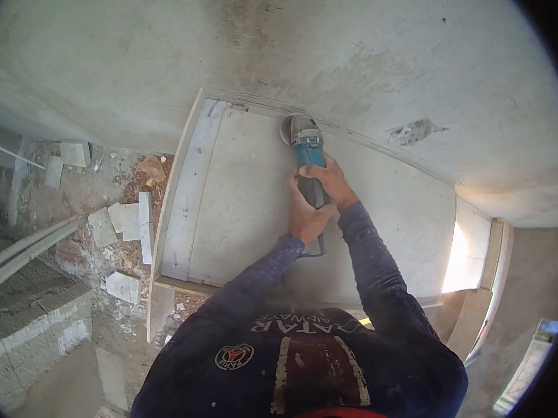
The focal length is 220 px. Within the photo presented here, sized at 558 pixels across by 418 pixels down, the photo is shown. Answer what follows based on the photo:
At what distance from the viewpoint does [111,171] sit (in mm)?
1201

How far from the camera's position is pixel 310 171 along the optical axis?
1.373 ft

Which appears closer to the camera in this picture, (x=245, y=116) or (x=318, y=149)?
(x=318, y=149)

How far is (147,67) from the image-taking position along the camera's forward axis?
1.141 feet

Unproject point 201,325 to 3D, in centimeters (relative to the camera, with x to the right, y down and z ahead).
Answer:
(-12.4, 19.8, 30.5)

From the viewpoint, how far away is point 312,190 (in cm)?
44.0

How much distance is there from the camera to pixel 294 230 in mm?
422

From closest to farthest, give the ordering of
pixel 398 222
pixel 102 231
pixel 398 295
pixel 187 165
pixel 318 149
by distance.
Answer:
pixel 398 295
pixel 318 149
pixel 187 165
pixel 398 222
pixel 102 231

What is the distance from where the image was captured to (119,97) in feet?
1.58

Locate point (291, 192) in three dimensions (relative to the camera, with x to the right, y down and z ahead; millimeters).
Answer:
(27, -35, 456)

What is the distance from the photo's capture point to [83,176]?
1.14m

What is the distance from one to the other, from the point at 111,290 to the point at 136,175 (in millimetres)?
881

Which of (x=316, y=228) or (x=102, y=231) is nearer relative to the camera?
(x=316, y=228)

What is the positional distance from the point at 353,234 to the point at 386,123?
0.30 m

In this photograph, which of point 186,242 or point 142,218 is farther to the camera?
point 142,218

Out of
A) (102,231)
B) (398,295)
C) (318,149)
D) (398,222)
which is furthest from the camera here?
(102,231)

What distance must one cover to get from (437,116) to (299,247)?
439 mm

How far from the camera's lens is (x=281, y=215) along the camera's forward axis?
0.52 meters

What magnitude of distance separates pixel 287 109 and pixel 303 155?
0.553 feet

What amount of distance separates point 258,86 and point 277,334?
1.605 ft

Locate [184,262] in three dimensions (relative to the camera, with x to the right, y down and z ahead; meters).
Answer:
(-0.227, 0.132, 0.474)

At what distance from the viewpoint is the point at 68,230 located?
36.47 inches

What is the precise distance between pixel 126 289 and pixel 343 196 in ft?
4.95
